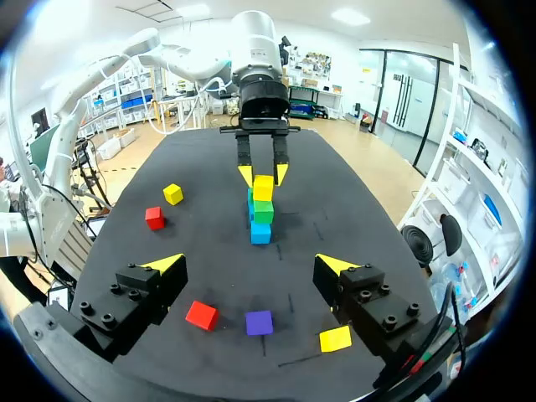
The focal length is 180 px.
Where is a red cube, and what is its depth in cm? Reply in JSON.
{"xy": [153, 213], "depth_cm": 29.5}
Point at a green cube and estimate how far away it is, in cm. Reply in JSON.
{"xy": [263, 208], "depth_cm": 27.6}
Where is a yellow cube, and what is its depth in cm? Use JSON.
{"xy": [172, 192], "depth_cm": 34.5}
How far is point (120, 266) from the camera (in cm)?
22.7
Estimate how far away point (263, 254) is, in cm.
27.7
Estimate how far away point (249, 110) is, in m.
0.238
